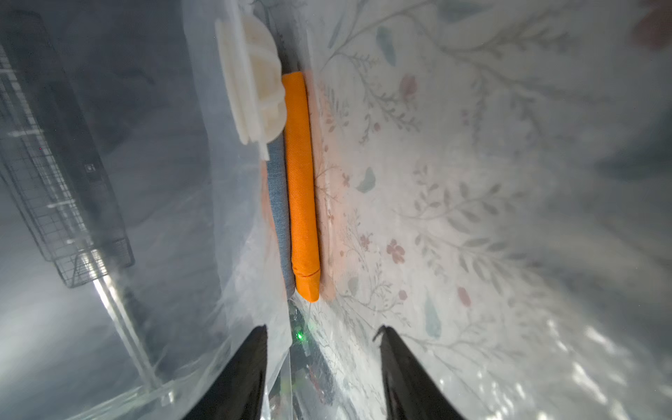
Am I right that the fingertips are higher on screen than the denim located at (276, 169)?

Nope.

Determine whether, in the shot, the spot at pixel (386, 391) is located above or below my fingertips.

Below.

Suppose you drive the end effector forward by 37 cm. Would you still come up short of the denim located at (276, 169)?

Nope.

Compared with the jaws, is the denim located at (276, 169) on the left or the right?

Left.

